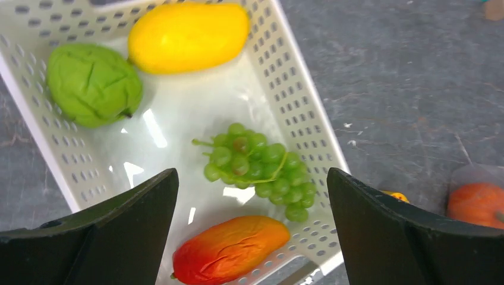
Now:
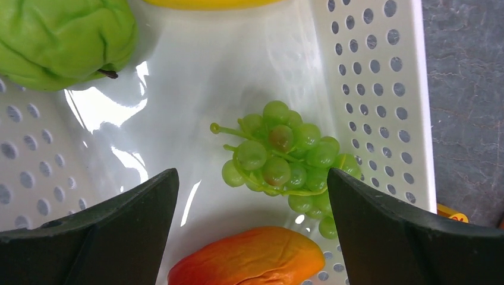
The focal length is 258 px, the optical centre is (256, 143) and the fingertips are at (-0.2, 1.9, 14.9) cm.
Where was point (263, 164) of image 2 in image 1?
[229, 160]
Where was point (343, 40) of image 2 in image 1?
[272, 79]
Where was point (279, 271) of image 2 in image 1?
[252, 238]
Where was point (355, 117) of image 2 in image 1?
[292, 127]
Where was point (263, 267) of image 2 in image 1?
[241, 237]
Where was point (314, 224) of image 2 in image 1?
[282, 212]
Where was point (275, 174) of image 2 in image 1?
[237, 166]
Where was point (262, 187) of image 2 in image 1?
[232, 179]
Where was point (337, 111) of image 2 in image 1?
[282, 127]
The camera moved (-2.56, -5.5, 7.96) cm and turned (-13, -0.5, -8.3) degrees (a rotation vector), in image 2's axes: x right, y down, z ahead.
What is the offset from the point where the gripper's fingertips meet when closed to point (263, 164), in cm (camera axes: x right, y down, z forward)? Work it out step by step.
In image 1: (229, 160)
Lens distortion: small
Without the rotation = (229, 160) rotated by (13, 0.5, 8.3) degrees = (233, 97)
Shift in y = 97 − 164 = -67 px
Pixels from centre = 97 − 143 = -46 px
Depth = (focal length × move down − pixels from centre × move ahead) / shift = (258 × (-5.5) − (-46) × 7.96) / (-67) = (-1419 − (-366.16)) / (-67) = -1052.84 / (-67) = 15.7 cm
Right of the camera = (x − centre x) × depth / focal length = (263 − 256) × 15.7 / 258 = 0.4 cm
Down from the camera = (y − centre y) × depth / focal length = (164 − 143) × 15.7 / 258 = 1.3 cm
From the fingertips = (right, down, depth) − fingertips = (0.4, 1.3, 15.7) − (-0.2, 1.9, 14.9) = (0.6, -0.6, 0.8) cm
If I closed now, would that point be between the fingertips? maybe
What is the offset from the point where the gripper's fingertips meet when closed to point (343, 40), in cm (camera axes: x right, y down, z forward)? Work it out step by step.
In image 1: (272, 79)
Lens distortion: small
Without the rotation = (272, 79) rotated by (13, 0.5, 8.3) degrees = (290, 16)
Shift in x = 290 − 343 = -53 px
Pixels from centre = 290 − 256 = 34 px
Depth = (focal length × move right − pixels from centre × move ahead) / shift = (258 × (-2.56) − 34 × 7.96) / (-53) = (-660.48 − 270.64) / (-53) = -931.12 / (-53) = 17.6 cm
Right of the camera = (x − centre x) × depth / focal length = (343 − 256) × 17.6 / 258 = 5.9 cm
Down from the camera = (y − centre y) × depth / focal length = (40 − 143) × 17.6 / 258 = -7.0 cm
From the fingertips = (right, down, depth) − fingertips = (5.9, -7.0, 17.6) − (-0.2, 1.9, 14.9) = (6.1, -8.9, 2.7) cm
If I closed now, would that point be between the fingertips? no
